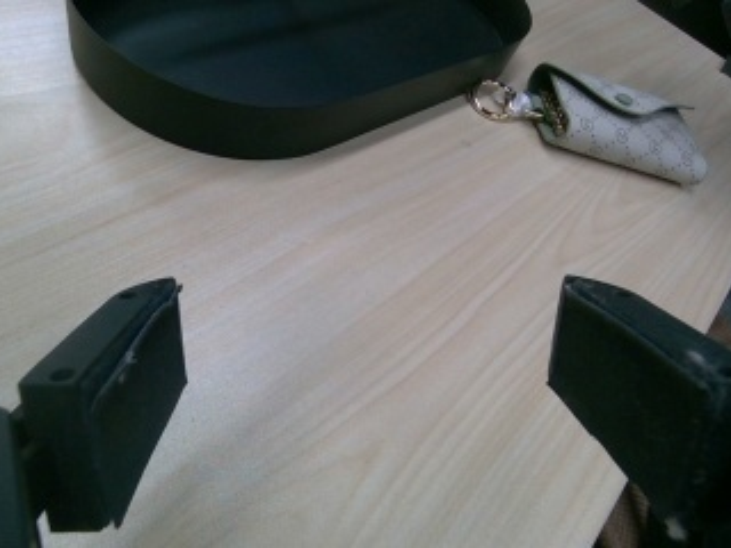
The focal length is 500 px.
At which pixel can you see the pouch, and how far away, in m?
(624, 122), 0.304 m

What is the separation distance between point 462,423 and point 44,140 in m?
0.191

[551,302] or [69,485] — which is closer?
[69,485]

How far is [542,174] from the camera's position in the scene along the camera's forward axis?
0.287 metres

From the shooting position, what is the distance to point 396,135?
26.0cm

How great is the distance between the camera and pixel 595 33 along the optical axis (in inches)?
17.30

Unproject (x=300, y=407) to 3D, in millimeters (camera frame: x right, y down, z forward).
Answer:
(-22, 44, 161)

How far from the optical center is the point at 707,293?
10.88 inches

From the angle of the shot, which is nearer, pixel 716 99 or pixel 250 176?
pixel 250 176

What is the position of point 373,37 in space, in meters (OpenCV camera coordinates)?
(0.004, -0.145, 0.305)

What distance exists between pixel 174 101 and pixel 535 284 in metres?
0.174

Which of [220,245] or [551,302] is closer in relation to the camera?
[220,245]

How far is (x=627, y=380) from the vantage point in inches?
3.16

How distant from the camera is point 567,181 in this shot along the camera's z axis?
29.1 cm

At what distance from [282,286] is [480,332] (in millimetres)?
83

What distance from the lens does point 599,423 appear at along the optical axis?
8.7 centimetres

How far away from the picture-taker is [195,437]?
144 millimetres

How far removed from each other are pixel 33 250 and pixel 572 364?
16.4cm

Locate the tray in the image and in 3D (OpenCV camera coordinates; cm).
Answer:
(179, 92), at (-7.1, -6.9, 18.3)
